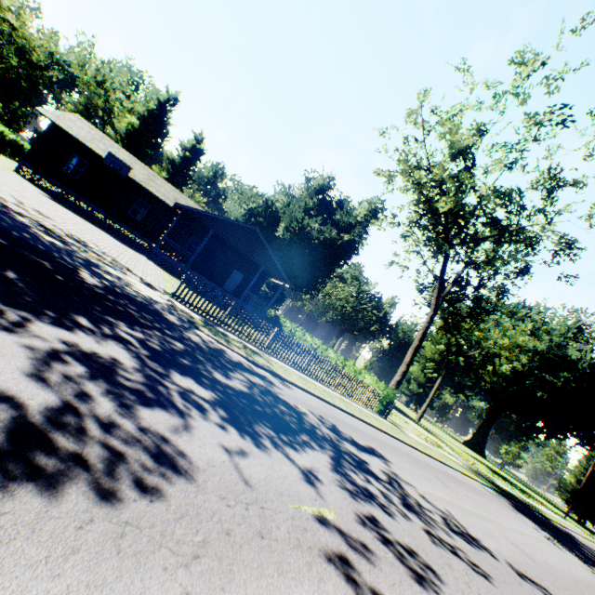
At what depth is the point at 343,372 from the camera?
1664 cm

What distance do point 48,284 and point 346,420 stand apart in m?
9.68

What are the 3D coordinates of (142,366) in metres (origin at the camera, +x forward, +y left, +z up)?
(4.76, 2.48, -1.11)

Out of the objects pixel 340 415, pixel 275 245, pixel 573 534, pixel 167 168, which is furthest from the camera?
pixel 167 168

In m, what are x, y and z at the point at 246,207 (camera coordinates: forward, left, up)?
(40.41, 6.88, 12.19)

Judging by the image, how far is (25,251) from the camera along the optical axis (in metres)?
6.46

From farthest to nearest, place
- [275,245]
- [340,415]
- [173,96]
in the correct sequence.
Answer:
[173,96], [275,245], [340,415]

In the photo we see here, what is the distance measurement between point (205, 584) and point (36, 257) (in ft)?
23.9

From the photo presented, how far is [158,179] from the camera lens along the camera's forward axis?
28.0 meters

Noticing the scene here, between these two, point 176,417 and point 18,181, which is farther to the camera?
point 18,181

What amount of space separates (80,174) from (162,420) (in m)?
26.5

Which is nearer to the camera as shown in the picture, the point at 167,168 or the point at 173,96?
the point at 173,96

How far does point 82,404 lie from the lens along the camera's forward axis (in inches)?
122

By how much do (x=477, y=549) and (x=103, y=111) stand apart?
86750 mm

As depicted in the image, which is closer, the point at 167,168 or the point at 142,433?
the point at 142,433

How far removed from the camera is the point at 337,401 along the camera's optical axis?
43.7 feet

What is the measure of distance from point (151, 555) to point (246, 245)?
910 inches

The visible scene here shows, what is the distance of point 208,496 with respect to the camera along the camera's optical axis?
9.79 feet

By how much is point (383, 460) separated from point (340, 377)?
26.0ft

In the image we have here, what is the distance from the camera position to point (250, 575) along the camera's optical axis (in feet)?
8.02

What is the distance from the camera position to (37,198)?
51.6 feet

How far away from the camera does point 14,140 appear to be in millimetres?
32844

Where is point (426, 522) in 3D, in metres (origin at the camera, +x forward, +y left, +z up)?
(6.04, -2.61, -4.57)
